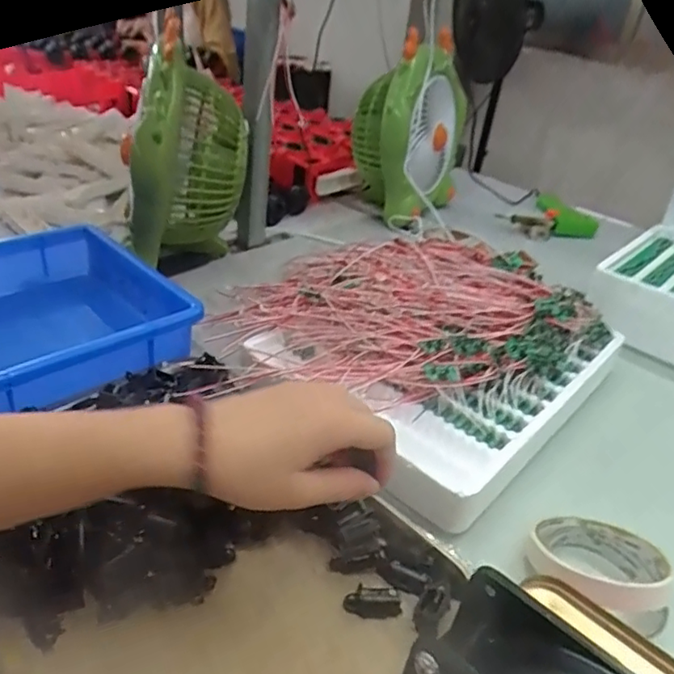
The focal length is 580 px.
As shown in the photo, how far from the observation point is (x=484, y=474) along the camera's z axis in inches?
16.93

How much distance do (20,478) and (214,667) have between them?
152 millimetres

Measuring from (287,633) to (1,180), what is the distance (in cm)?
86.8

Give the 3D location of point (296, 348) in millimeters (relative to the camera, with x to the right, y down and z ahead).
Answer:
(-38, 11, 536)

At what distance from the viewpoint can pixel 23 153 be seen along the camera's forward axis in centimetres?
90.2

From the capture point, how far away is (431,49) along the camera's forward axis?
863mm

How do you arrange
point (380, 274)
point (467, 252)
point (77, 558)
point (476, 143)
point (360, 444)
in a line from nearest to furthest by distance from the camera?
1. point (360, 444)
2. point (77, 558)
3. point (380, 274)
4. point (467, 252)
5. point (476, 143)

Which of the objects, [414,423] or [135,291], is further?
[135,291]

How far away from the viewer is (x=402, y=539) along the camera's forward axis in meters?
0.400

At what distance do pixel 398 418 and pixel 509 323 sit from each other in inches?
6.79

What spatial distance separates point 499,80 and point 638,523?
2.266 metres

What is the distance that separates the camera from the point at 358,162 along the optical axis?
3.139ft

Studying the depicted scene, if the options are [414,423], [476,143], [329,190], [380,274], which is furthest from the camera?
[476,143]

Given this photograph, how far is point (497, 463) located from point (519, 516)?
55 mm

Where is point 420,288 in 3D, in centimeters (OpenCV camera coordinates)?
(8.5, -5.0, 58.4)

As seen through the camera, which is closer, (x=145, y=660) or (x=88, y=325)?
(x=145, y=660)

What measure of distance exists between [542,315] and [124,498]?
429mm

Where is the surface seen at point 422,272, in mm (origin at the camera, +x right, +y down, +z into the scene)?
(92, -69, 620)

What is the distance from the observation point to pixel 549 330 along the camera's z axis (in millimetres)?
590

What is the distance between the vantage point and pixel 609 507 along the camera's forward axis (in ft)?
1.613

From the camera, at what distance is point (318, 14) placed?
0.827 m

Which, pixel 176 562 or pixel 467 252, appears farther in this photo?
pixel 467 252

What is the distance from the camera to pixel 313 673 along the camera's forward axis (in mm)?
335
